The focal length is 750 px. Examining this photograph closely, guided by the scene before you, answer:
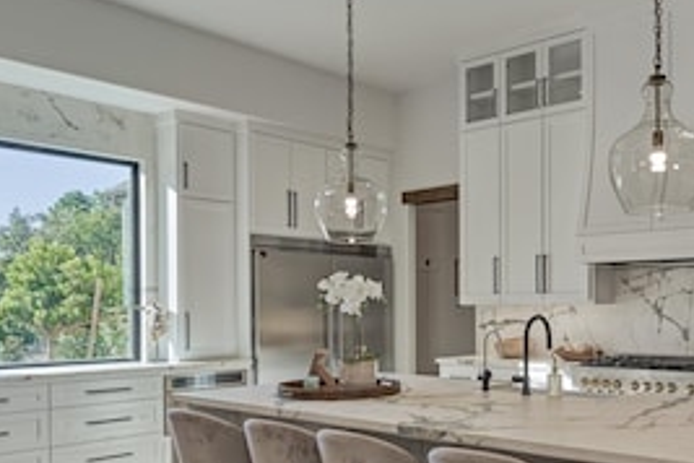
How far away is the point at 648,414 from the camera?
2.60 metres

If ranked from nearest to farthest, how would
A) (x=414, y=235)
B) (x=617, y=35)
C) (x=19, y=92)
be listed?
(x=617, y=35), (x=19, y=92), (x=414, y=235)

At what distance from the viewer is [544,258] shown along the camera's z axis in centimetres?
534

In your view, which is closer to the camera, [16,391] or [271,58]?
[16,391]

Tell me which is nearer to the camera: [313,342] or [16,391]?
[16,391]

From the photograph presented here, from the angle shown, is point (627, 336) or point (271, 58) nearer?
point (627, 336)

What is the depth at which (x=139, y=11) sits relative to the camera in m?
5.64

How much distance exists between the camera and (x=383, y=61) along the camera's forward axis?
6.37 metres

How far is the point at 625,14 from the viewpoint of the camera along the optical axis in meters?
4.78

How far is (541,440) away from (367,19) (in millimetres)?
3894

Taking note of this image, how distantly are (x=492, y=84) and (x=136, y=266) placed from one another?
121 inches

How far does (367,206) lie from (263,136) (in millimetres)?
2788

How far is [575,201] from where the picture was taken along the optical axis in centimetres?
515

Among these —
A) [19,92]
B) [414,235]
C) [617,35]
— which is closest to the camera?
[617,35]

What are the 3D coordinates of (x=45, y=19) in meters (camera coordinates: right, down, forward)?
(-1.77, -1.26, 5.22)

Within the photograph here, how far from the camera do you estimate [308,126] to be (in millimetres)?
6569

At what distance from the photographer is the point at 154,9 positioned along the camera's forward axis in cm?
556

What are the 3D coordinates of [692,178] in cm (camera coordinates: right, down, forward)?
(129, -20, 265)

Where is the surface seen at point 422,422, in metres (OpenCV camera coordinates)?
(0.27, 0.68, 2.62)

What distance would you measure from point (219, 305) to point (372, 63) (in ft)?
7.63

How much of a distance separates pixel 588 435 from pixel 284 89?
471cm

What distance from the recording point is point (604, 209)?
15.6 ft

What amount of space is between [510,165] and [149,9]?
105 inches
